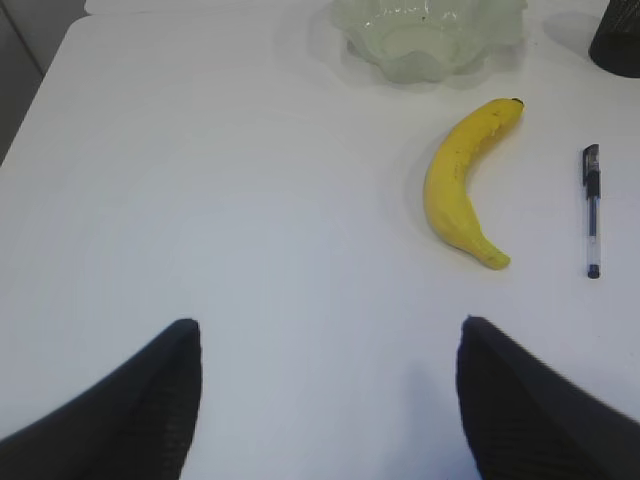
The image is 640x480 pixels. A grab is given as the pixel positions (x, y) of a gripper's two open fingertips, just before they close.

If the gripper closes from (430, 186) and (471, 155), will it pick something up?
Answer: No

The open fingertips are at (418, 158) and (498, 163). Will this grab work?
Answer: Yes

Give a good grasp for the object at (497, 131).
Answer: [[420, 165], [483, 176]]

